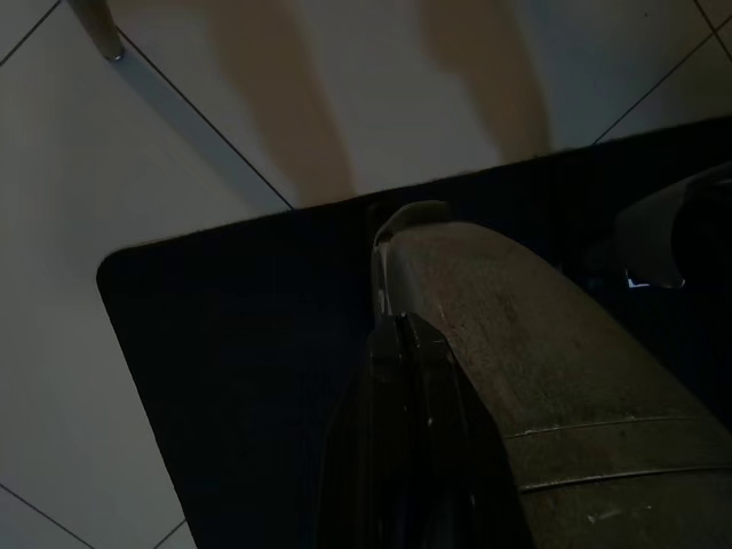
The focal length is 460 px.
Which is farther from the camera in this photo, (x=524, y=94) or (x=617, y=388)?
(x=524, y=94)

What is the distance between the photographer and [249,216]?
0.62m

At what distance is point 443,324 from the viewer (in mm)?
136

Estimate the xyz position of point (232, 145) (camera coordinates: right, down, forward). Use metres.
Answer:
(-0.179, -0.175, 0.605)

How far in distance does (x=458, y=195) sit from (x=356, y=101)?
0.608ft

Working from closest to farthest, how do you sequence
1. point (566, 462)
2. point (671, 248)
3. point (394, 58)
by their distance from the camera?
point (566, 462)
point (671, 248)
point (394, 58)

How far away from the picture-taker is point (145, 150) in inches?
23.29

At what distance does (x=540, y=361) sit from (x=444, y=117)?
554mm

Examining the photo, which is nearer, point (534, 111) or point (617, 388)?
point (617, 388)

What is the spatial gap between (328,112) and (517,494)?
0.58 metres

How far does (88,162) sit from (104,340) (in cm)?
23.4

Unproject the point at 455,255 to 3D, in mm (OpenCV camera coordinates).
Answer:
(32, -9, 172)

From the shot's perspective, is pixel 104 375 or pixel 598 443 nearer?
pixel 598 443

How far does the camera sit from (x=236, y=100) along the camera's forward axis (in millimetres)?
582

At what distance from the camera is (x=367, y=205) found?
0.64m

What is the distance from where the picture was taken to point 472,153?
2.056ft

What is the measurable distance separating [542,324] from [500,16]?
1.994 feet

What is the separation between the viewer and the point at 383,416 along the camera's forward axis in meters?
0.07

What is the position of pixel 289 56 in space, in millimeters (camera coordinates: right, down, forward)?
(-101, -284, 585)

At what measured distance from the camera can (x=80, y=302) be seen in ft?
1.98

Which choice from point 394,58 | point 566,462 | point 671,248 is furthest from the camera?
point 394,58

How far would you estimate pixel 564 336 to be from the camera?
0.400ft
